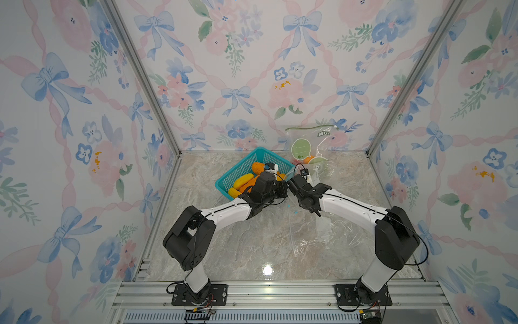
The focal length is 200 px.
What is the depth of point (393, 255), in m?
0.465
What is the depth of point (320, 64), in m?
0.876
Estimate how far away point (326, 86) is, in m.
0.958
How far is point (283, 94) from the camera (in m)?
0.985
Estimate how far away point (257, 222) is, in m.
0.949
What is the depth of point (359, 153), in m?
1.233
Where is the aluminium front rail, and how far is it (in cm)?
(432, 296), 80.9 cm
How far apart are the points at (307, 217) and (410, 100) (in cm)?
72.9
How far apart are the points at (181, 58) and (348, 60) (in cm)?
71.4
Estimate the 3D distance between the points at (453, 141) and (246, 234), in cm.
87.3
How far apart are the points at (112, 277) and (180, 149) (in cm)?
74.2
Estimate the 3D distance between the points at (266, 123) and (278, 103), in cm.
13.3
